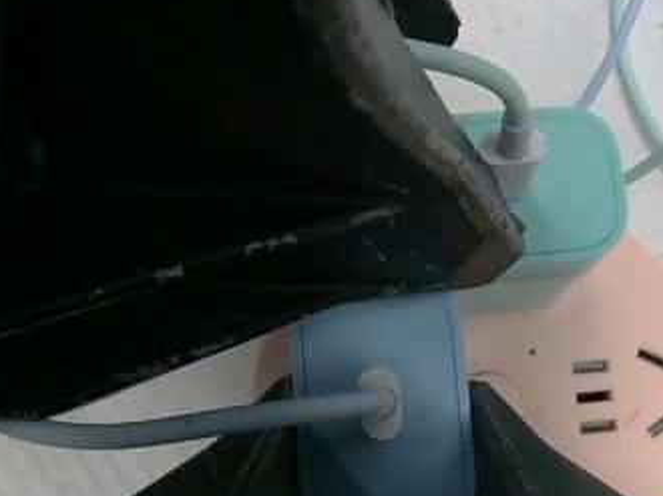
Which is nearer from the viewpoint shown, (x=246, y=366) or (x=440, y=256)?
(x=440, y=256)

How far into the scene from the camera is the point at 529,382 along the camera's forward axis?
0.16 meters

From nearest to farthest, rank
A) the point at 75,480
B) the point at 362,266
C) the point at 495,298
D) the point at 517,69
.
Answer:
the point at 362,266, the point at 495,298, the point at 75,480, the point at 517,69

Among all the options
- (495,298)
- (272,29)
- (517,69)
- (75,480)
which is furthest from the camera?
(517,69)

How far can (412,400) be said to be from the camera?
0.396ft

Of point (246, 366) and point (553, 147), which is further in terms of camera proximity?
point (246, 366)

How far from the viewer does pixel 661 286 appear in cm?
16.5

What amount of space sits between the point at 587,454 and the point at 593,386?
14 mm

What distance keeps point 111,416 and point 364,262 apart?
11.3 cm

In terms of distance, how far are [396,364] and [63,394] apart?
0.168 feet

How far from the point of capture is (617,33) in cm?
21.2

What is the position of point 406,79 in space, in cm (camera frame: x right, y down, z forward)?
(0.7, -1.6, 7.6)

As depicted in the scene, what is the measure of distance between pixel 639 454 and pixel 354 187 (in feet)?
0.34

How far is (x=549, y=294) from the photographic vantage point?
15.3cm

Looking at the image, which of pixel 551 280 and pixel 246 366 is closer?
pixel 551 280

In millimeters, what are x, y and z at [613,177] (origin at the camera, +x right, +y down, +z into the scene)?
(47, -12, 129)

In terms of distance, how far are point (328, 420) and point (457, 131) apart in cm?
5.2

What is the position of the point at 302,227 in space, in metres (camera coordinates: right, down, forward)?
(-0.003, -0.002, 0.091)

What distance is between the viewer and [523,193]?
12.6cm

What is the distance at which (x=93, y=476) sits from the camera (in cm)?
19.0

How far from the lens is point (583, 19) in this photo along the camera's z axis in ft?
0.71

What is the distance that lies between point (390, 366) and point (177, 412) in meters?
0.09

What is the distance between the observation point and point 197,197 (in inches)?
3.24
